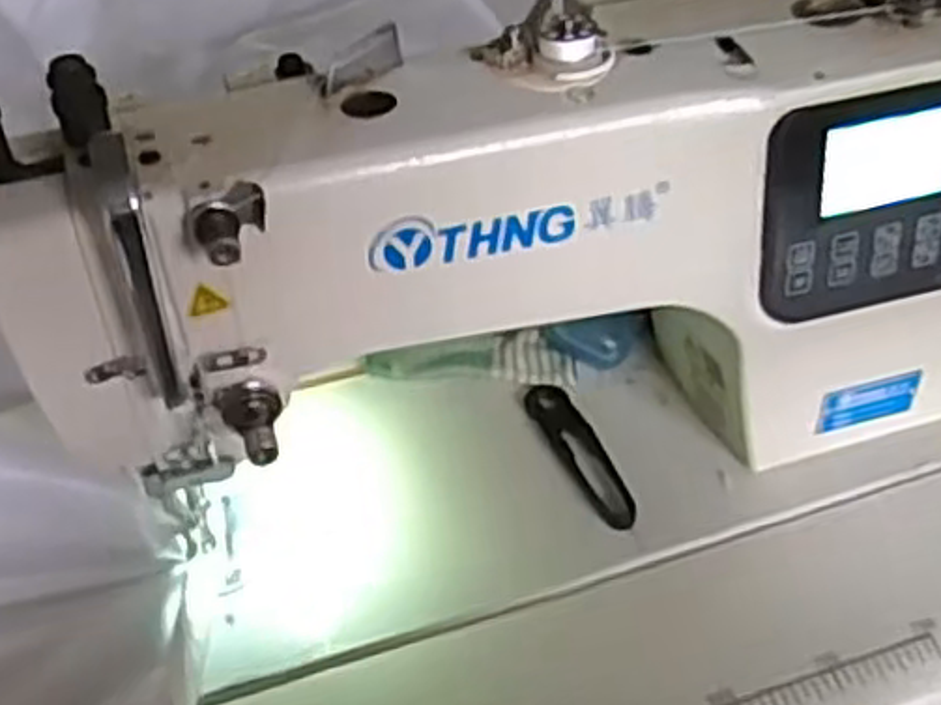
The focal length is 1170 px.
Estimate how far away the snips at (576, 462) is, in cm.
60.7
